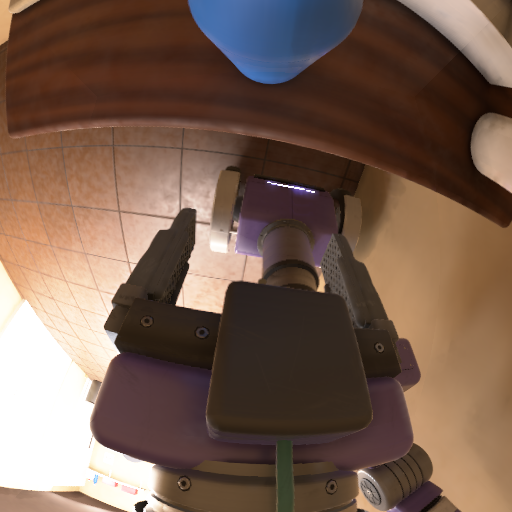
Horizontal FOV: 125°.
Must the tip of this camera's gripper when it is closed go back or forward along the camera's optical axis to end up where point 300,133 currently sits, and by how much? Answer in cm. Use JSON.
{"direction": "forward", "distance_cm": 4.5}

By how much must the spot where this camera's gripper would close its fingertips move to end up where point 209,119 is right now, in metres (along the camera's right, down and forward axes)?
(-0.049, -0.119, 0.040)

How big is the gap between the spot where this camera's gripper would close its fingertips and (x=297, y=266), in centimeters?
45.3

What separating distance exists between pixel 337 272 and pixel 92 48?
1.051 ft

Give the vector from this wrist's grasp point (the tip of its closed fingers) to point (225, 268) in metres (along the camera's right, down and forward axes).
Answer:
(-0.185, 0.086, 1.219)

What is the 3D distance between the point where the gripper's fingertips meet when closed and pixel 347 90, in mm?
166

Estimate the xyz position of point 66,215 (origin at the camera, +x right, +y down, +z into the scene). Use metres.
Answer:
(-1.237, -0.264, 1.167)

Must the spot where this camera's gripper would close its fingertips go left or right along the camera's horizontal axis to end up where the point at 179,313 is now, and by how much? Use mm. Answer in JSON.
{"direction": "left", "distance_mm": 29}

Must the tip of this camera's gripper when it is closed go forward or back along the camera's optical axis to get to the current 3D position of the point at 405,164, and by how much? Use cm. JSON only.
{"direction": "forward", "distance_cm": 5.2}

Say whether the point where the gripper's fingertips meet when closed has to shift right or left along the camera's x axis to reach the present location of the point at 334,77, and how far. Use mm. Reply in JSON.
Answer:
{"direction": "right", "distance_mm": 68}

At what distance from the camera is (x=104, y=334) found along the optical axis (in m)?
2.038

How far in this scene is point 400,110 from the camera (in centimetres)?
17.5

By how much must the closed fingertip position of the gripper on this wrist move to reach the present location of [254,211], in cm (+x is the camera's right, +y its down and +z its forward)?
(-0.9, -13.2, 59.6)

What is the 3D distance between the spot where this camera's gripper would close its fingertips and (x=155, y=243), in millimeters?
73

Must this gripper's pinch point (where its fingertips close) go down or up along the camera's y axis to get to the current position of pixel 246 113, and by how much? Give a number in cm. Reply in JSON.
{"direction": "up", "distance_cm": 12.2}

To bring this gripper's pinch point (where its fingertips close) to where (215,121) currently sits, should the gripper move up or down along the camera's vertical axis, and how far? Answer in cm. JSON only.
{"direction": "up", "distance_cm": 11.7}

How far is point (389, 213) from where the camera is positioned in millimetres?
743

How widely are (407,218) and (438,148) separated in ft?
1.717

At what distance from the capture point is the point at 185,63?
0.526ft

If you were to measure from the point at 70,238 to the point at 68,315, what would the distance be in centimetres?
122.9
